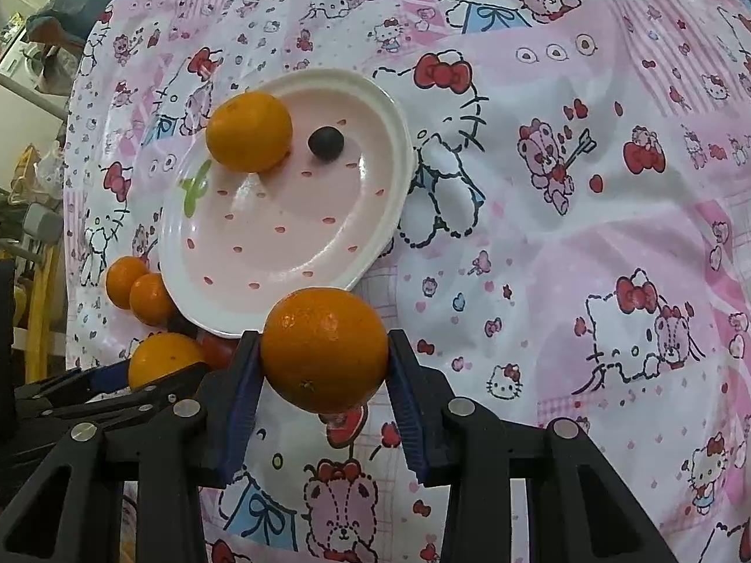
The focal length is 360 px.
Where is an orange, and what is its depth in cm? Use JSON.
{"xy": [323, 341], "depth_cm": 10.1}
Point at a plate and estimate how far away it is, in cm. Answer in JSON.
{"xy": [243, 238], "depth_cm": 25.5}
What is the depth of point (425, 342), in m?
0.169
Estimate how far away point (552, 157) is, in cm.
16.5
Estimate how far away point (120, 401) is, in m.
0.143
